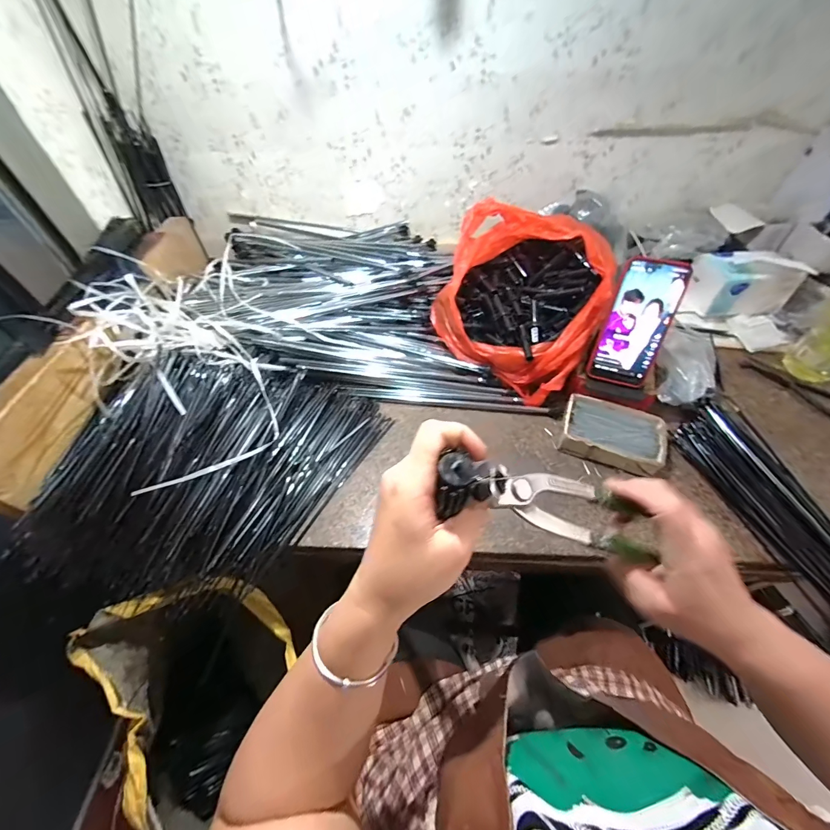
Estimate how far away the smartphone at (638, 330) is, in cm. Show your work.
Edges: (665, 259), (614, 385)
Real size across the view ≈ 18.4 cm
Size in the image = √((665 - 614)² + (385 - 259)²) = 136 px
Focal length ≈ 360 px
Distance = focal length × real size / size in the image = 360 × 18.4 / 136 = 48.7 cm
